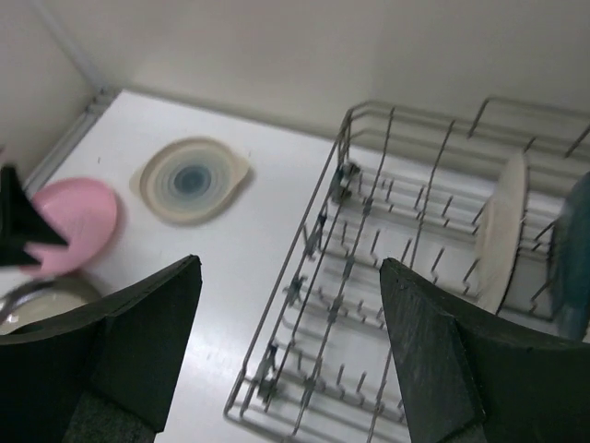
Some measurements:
How much lateral travel brings the tool tip in line with the dark teal plate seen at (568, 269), in millimeters? A rough figure will do. 289 mm to the right.
I need the approach-axis distance from the fingertips to the dark teal plate. I need it in millimeters. A rough figure will do. 126 mm.
